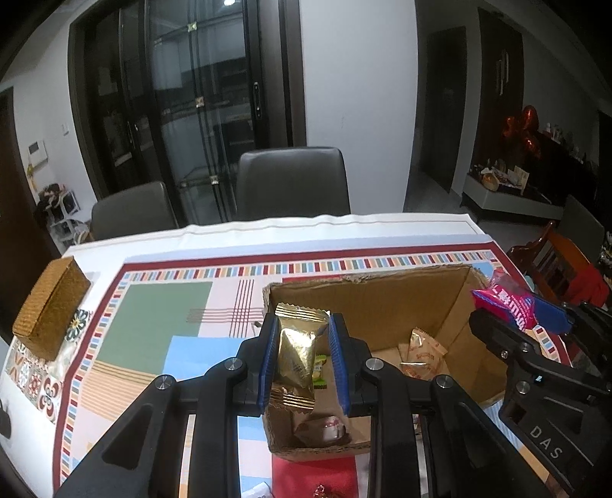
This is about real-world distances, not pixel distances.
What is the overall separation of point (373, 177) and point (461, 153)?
5.442ft

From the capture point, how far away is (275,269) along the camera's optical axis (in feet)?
1.48

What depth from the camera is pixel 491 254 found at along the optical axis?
450 mm

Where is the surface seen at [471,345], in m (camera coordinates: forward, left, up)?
(0.220, -0.205, -0.103)

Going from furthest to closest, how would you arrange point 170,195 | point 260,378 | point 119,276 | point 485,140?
point 485,140 > point 170,195 > point 119,276 > point 260,378

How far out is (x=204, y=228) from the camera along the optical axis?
1.918 feet

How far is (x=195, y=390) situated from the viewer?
2.61 inches

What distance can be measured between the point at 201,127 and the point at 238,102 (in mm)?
273

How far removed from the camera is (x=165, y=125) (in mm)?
1090

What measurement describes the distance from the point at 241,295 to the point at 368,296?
248 mm

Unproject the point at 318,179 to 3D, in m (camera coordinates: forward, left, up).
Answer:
(0.763, -0.050, 0.275)

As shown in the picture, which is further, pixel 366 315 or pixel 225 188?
pixel 225 188

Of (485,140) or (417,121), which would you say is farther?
(417,121)

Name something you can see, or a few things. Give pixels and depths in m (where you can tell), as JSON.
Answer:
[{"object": "pink yogurt hawthorn packet", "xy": [504, 302], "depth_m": 0.091}, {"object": "gold foil packet", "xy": [296, 357], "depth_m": 0.107}, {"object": "open cardboard box", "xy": [382, 298], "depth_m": 0.235}, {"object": "woven golden box", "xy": [49, 307]}, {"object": "orange-printed packet", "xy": [421, 353], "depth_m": 0.249}]

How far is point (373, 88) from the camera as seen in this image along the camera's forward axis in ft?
3.00

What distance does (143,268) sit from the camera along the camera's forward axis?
474 millimetres

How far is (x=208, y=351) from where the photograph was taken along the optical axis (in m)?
0.32

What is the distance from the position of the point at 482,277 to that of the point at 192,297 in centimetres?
45.4
